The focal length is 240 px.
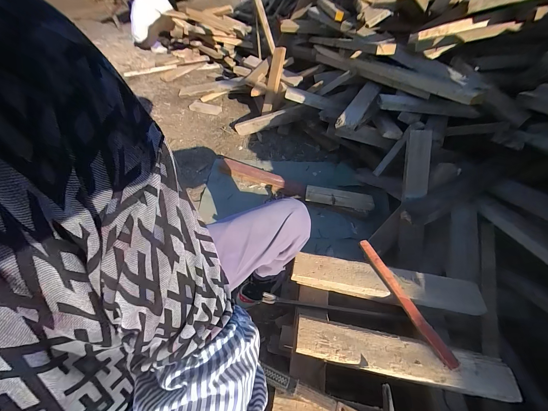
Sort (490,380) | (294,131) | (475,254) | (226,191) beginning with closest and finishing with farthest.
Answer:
(490,380)
(475,254)
(226,191)
(294,131)

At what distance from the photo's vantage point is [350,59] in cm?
118.2

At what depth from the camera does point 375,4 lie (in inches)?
38.17

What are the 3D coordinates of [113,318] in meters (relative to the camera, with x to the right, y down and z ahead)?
(-0.114, 0.080, 0.170)

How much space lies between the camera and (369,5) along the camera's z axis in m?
0.986

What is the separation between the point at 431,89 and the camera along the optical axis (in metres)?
0.959

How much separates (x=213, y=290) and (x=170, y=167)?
0.415 feet

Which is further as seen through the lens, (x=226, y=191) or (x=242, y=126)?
(x=242, y=126)

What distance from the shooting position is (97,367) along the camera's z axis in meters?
0.195

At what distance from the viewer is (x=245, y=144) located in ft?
5.297

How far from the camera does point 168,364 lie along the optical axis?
22.0cm

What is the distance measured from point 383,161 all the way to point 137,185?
1196 millimetres

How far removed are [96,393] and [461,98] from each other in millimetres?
1142

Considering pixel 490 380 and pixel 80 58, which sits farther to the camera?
pixel 490 380

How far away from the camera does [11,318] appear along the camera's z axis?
120 millimetres

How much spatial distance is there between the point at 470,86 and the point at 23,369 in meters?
1.260

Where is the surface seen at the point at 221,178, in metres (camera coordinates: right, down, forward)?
(-0.294, -0.150, 1.344)

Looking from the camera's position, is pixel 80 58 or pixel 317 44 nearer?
pixel 80 58

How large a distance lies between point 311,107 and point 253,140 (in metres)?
0.473

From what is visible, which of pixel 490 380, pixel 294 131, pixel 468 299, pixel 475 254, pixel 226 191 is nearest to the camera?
pixel 490 380

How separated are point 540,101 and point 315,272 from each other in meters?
0.783

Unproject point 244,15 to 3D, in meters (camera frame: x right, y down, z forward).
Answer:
(-0.246, -1.570, 1.978)

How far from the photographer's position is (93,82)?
4.83 inches
